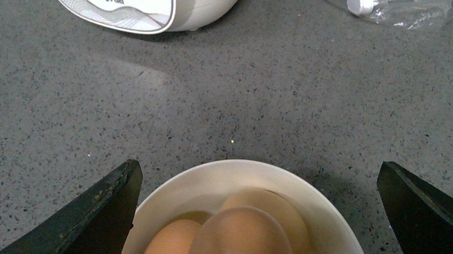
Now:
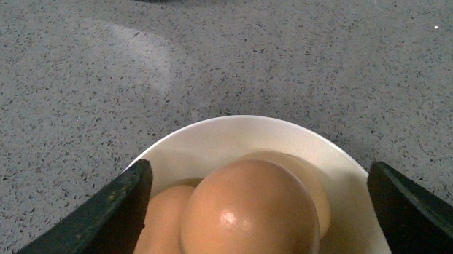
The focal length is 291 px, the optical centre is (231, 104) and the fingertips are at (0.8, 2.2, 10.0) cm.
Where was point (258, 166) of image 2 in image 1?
[247, 216]
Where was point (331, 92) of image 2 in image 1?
[315, 130]
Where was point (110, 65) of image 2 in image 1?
[118, 103]
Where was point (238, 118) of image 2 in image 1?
[231, 162]
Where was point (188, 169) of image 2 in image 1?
[187, 204]
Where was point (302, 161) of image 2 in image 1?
[286, 199]
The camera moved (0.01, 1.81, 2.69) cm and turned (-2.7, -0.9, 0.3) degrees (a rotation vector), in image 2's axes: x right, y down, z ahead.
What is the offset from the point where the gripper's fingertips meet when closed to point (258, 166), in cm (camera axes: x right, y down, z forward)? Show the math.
Match in image 1: (247, 216)
Lens distortion: small
Without the rotation = (247, 216) rotated by (2.7, 0.9, -0.3) degrees = (252, 201)
Disparity in y = 201 - 166 = 35 px
Pixels from centre = 201 - 104 = 97 px
Depth = (focal length * move down - pixels from centre * move ahead) / disparity = (291 * 1.81 - 97 * 2.69) / 35 = (526.71 - 260.93) / 35 = 265.78 / 35 = 7.6 cm
Right of the camera = (x - centre x) * depth / focal length = (258 - 231) * 7.6 / 291 = 0.7 cm
Down from the camera = (y - centre y) * depth / focal length = (166 - 104) * 7.6 / 291 = 1.6 cm
Offset = (right, down, depth) - fingertips = (0.7, 1.6, 7.6) - (0.8, 2.2, 10.0) = (-0.1, -0.6, -2.4) cm
Between the fingers? maybe
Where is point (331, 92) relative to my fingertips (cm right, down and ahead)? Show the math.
Match in image 1: (315, 130)
Lens distortion: small
Without the rotation = (315, 130) rotated by (2.7, 0.9, -0.3) degrees = (320, 116)
Disparity in y = 116 - 92 = 24 px
Pixels from centre = 116 - 104 = 12 px
Depth = (focal length * move down - pixels from centre * move ahead) / disparity = (291 * 1.81 - 12 * 2.69) / 24 = (526.71 - 32.28) / 24 = 494.43 / 24 = 20.6 cm
Right of the camera = (x - centre x) * depth / focal length = (331 - 231) * 20.6 / 291 = 7.1 cm
Down from the camera = (y - centre y) * depth / focal length = (92 - 104) * 20.6 / 291 = -0.8 cm
Offset = (right, down, depth) - fingertips = (7.1, -0.8, 20.6) - (0.8, 2.2, 10.0) = (6.3, -3.0, 10.6) cm
Between the fingers? no
